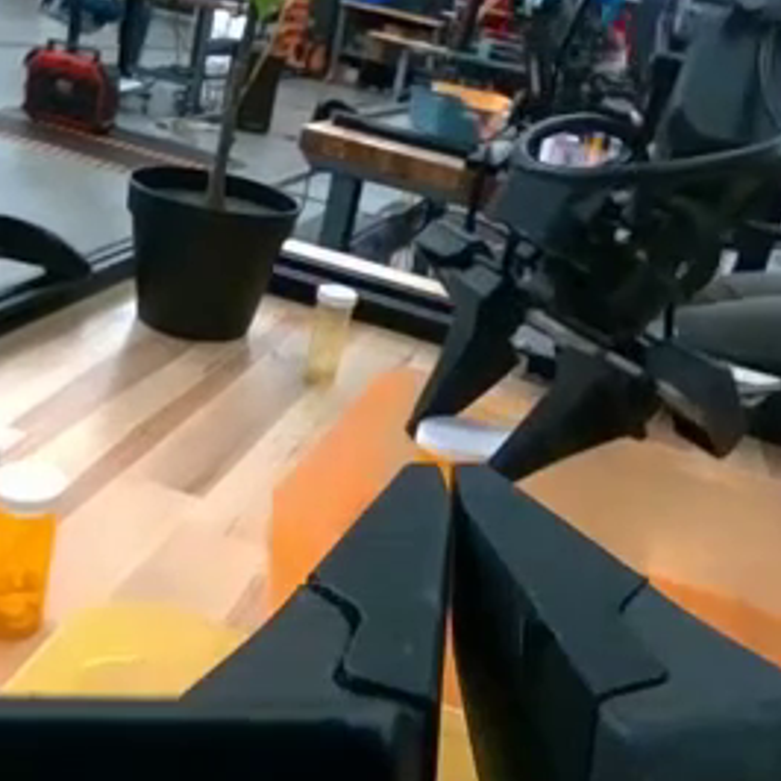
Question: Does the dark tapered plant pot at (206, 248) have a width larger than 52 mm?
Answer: yes

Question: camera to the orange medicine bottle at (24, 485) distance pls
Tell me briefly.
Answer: Depth: 343 mm.

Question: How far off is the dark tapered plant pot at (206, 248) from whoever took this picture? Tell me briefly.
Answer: About 641 mm from the camera.

